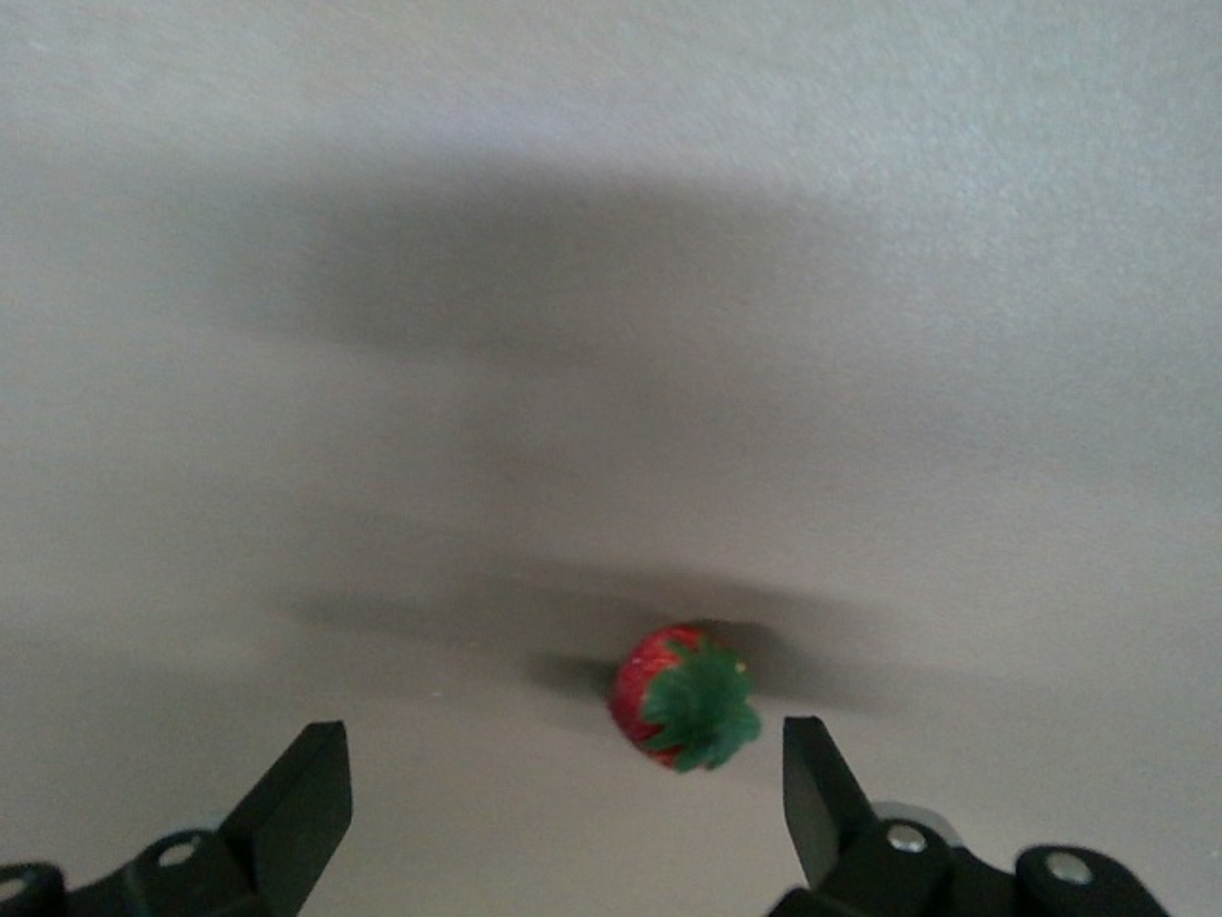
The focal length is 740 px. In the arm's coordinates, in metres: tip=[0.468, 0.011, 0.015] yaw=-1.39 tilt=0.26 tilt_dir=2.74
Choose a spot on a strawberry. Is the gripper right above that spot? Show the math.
Strawberry: at (680, 707)
Spot straight below the gripper: (580, 684)
Error right in the picture ≈ 0.025 m
Error up in the picture ≈ 0.010 m (as if seen from straight overhead; perspective puts the point's pixel below the landing spot)
Picture right, in the arm's axes = (cos(yaw), sin(yaw)) = (cos(-1.39), sin(-1.39)) = (0.180, -0.984)
Picture up, in the arm's axes = (-sin(yaw), cos(yaw)) = (0.984, 0.180)
Move = error right × picture right + error up × picture up = 0.025 × (0.180, -0.984) + 0.010 × (0.984, 0.180) = (0.014, -0.023) m
New position = tip + move = (0.468, 0.011) + (0.014, -0.023) = (0.482, -0.012) m
Distance to move = √(0.014² + (-0.023)²) = 0.027 m
Lined up (within 0.02 m)? 0.027 ≥ 0.02, so no
